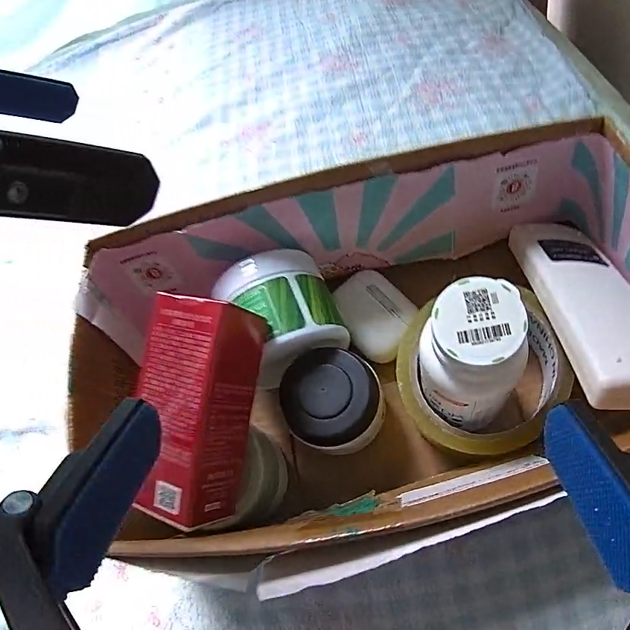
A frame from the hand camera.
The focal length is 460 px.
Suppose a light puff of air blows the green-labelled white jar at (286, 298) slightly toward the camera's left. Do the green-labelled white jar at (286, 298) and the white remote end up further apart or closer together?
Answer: further apart
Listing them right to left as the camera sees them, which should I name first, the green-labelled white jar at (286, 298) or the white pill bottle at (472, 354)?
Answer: the white pill bottle
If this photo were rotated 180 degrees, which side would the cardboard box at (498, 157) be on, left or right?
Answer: left
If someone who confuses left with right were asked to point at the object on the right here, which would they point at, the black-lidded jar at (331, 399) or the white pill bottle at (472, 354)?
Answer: the black-lidded jar
